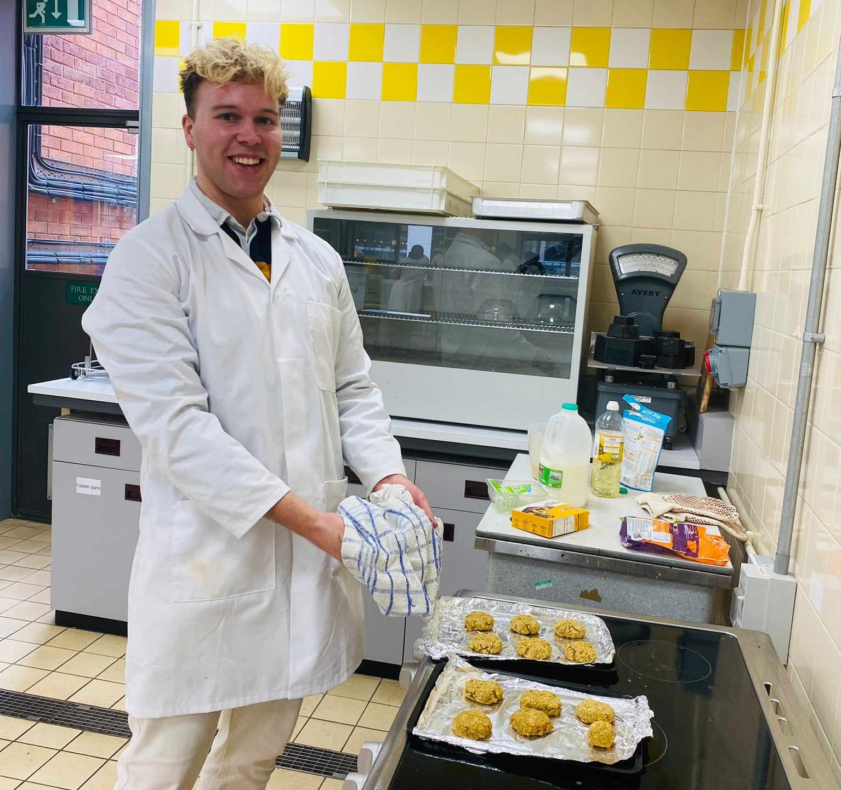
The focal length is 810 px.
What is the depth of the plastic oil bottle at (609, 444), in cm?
220.5
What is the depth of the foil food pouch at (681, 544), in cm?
180.2
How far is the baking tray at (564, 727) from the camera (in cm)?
107.4
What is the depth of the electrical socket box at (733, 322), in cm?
236.9
